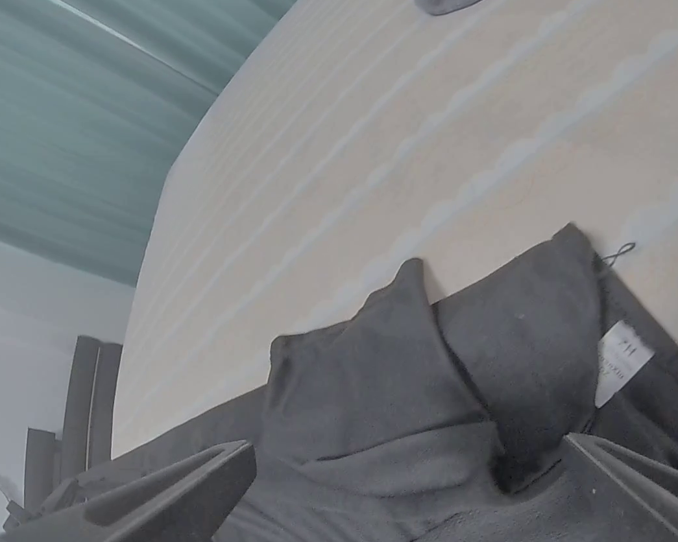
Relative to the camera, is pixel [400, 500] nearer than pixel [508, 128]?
yes
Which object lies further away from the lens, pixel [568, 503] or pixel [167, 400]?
Farther: pixel [167, 400]
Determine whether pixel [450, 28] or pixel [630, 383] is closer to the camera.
Pixel [630, 383] is the nearer one.
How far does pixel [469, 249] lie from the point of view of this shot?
That's 6.9 in.
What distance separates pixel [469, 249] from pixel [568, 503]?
Around 5.2 in, point to point.
